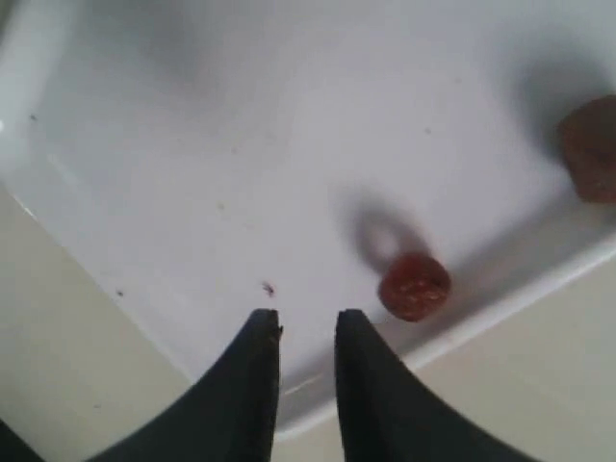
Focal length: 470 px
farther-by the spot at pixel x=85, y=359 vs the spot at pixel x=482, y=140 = 10.7 cm
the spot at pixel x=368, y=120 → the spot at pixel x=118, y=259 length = 13.2 cm
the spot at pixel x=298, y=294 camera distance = 18.7 cm
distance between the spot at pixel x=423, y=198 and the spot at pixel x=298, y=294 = 6.4 cm
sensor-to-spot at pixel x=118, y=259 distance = 21.5 cm
